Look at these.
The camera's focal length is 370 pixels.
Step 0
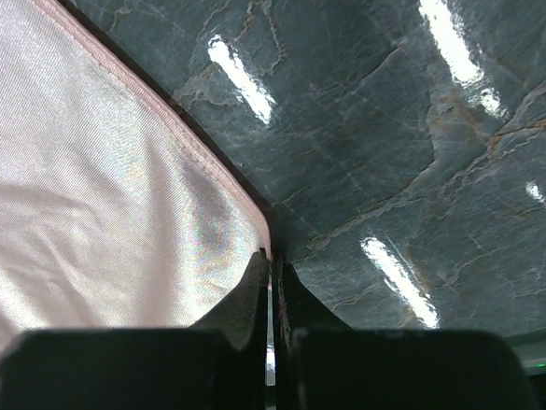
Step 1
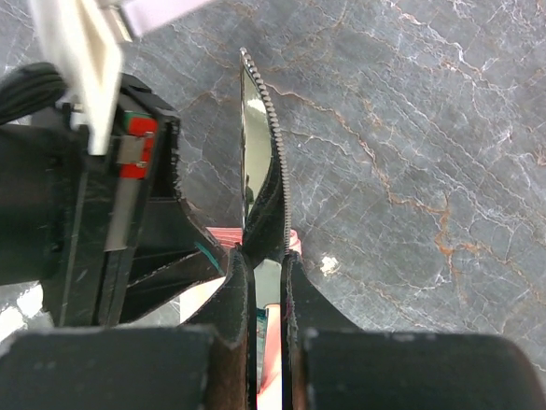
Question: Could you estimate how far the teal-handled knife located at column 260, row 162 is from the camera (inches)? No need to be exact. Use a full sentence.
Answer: In this image, the depth of the teal-handled knife located at column 260, row 162 is roughly 5 inches.

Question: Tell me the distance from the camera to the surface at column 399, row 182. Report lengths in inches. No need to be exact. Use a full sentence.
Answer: From the viewpoint of this photo, the surface at column 399, row 182 is 9 inches away.

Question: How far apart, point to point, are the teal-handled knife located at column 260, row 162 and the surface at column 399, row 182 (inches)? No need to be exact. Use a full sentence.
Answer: From the teal-handled knife located at column 260, row 162 to the surface at column 399, row 182 it is 6 inches.

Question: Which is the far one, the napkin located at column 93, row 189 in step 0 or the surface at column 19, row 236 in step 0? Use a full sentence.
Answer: From the camera's viewpoint, the farther of the napkin located at column 93, row 189 in step 0 and the surface at column 19, row 236 in step 0 is the surface at column 19, row 236 in step 0.

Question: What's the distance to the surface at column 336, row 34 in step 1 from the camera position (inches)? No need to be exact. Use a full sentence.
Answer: The surface at column 336, row 34 in step 1 has a depth from the camera of 9 inches.

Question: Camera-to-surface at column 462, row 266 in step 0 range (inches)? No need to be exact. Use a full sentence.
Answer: The estimated depth of the surface at column 462, row 266 in step 0 from the camera is 5 inches.

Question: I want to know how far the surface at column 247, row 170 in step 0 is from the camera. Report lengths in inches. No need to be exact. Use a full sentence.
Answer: Relative to the camera, the surface at column 247, row 170 in step 0 sits at a depth of 5 inches.

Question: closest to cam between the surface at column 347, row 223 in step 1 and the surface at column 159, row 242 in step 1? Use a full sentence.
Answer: Between the surface at column 347, row 223 in step 1 and the surface at column 159, row 242 in step 1, the one that comes first in depth is the surface at column 159, row 242 in step 1.

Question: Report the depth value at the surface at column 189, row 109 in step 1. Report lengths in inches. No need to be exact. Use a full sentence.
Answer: By my estimate, the surface at column 189, row 109 in step 1 is 10 inches from the camera.

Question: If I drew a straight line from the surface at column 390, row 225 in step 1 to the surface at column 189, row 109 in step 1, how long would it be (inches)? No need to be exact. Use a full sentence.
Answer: As the crow flies, the surface at column 390, row 225 in step 1 to the surface at column 189, row 109 in step 1 is 6 inches.

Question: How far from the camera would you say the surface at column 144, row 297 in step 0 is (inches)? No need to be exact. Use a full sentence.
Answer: Looking through the camera, the surface at column 144, row 297 in step 0 is about 7 inches away.

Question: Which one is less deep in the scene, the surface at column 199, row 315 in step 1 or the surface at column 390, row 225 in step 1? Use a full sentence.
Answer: Of the surface at column 199, row 315 in step 1 and the surface at column 390, row 225 in step 1, nearest the camera position is the surface at column 199, row 315 in step 1.

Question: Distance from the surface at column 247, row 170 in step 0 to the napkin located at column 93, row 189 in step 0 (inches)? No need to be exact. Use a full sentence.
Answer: The surface at column 247, row 170 in step 0 lies at a distance from the napkin located at column 93, row 189 in step 0 of about 3 inches.

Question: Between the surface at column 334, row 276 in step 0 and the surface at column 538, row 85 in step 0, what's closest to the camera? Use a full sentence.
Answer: Checking the surface at column 334, row 276 in step 0 against the surface at column 538, row 85 in step 0, the one with less depth is the surface at column 538, row 85 in step 0.

